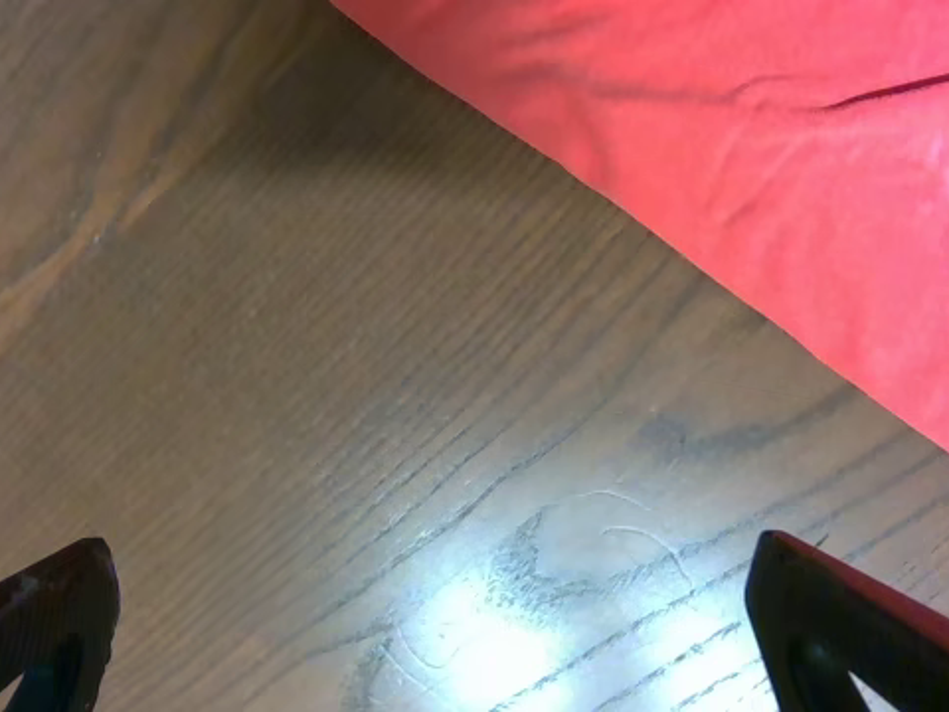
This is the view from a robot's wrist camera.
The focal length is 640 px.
How far forward must the end effector still travel before its fingertips draw even with the fabric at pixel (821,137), in inches?
Around 5.9 inches.
Vertical misalignment, gripper frame, to the fabric: how much and which way, in inches?
Up by 1.9 inches.
By how much, and which way, is the fabric off to the side of the gripper, in inches?
Right by 5.1 inches.
